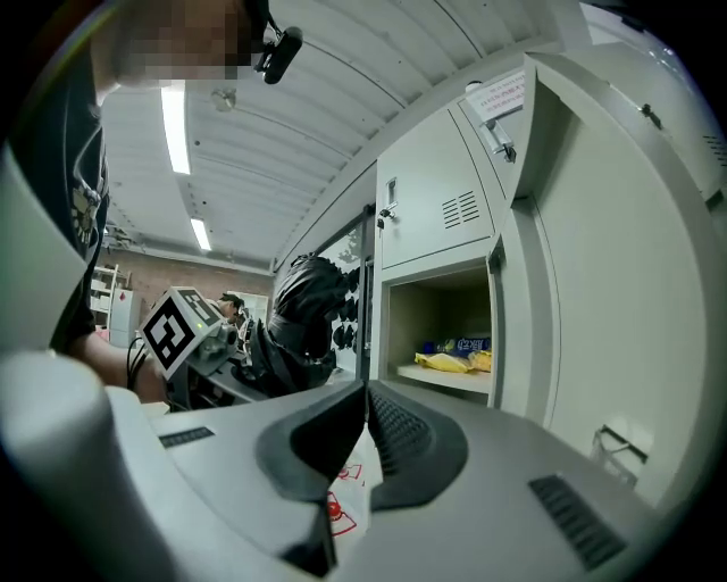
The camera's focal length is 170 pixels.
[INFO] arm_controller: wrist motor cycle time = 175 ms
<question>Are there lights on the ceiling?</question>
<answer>Yes, there are.</answer>
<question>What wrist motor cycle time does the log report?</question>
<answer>175 ms</answer>
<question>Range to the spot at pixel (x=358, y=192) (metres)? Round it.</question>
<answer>1.7</answer>
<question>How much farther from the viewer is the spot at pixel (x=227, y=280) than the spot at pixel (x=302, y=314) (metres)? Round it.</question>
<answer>3.5</answer>
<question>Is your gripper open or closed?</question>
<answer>The gripper is closed, with its fingertips together.</answer>
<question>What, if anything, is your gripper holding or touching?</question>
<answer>It appears to be holding a white plastic bag with red printing.</answer>
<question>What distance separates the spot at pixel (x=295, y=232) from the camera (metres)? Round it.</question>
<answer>2.9</answer>
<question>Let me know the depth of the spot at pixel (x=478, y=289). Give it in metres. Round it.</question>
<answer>0.6</answer>
